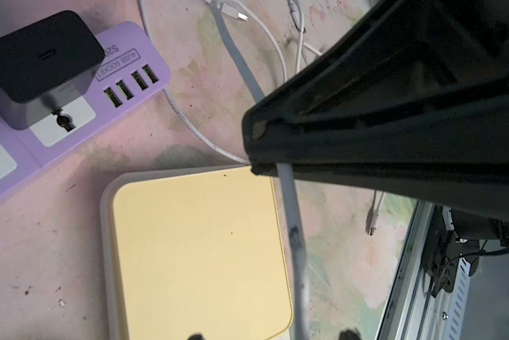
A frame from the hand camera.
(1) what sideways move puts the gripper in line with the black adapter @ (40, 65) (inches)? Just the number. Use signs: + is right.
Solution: -4.2
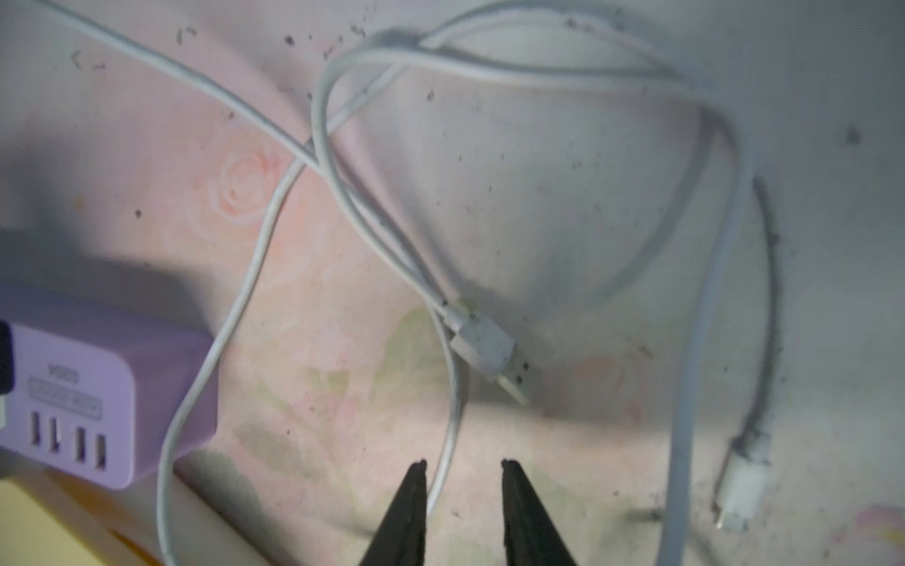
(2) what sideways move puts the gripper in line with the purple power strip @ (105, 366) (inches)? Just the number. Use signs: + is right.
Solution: -4.9
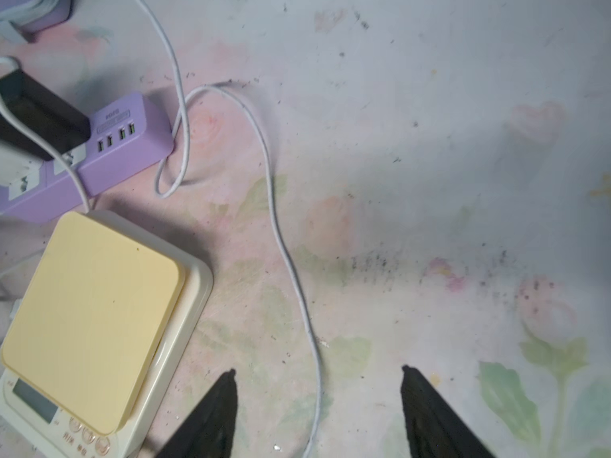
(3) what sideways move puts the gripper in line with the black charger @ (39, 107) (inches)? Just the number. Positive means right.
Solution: -8.3
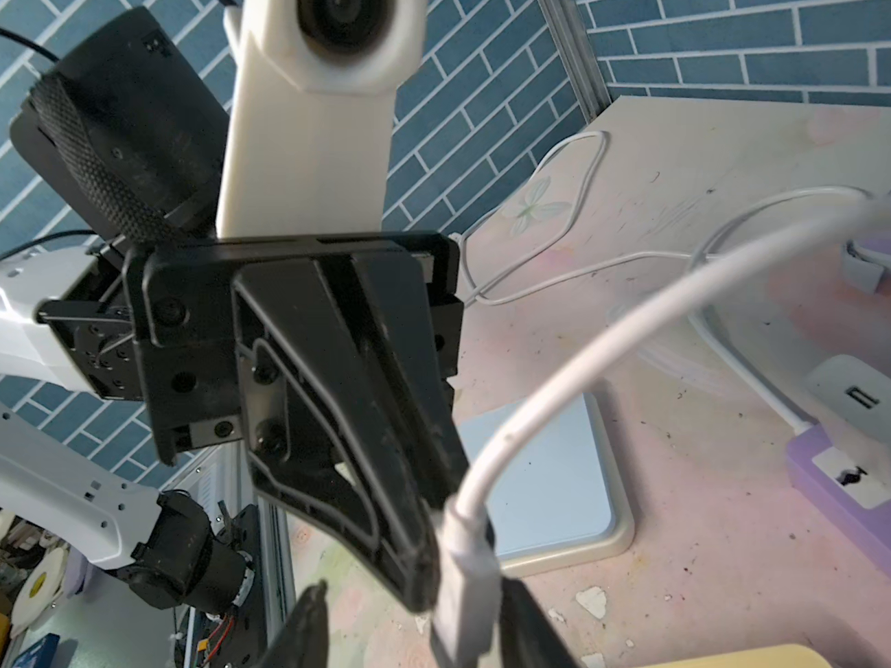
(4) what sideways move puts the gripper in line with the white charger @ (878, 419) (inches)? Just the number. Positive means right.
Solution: 8.5
